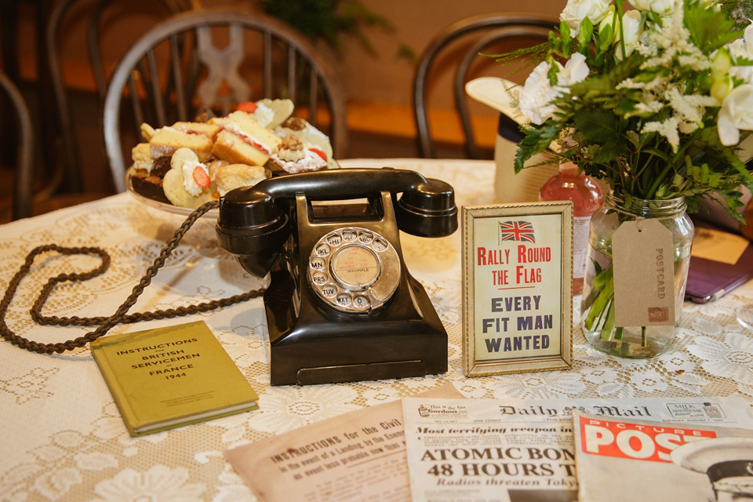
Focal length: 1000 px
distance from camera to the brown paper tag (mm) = 934
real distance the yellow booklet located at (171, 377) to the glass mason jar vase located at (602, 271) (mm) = 421
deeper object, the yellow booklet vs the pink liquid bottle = pink liquid bottle
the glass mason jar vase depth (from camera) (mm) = 967
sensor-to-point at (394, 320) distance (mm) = 936
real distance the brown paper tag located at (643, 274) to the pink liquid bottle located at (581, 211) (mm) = 161
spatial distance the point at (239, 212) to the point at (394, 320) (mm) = 182
